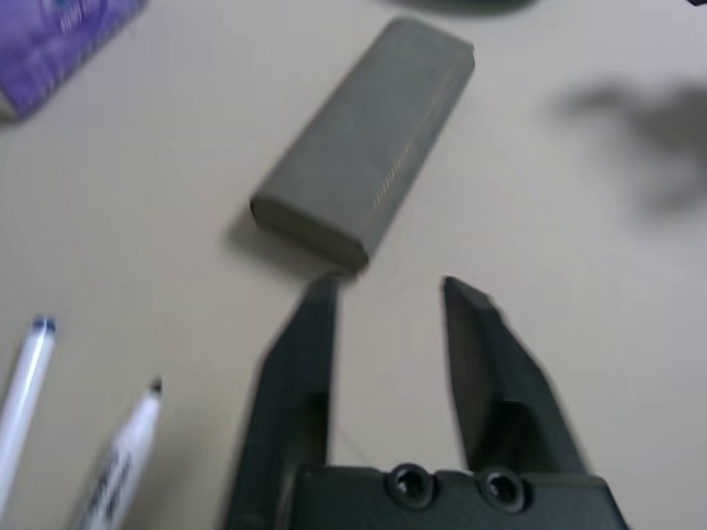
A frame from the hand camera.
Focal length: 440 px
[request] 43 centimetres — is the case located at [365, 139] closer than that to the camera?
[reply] Yep.
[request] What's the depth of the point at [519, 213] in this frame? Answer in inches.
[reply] About 9.3 inches.
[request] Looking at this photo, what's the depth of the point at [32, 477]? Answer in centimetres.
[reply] About 15.3 centimetres.
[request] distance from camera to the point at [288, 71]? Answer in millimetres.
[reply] About 260 millimetres.
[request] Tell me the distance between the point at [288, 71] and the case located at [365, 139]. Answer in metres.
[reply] About 0.090 metres.
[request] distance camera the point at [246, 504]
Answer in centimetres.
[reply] About 6.3 centimetres.
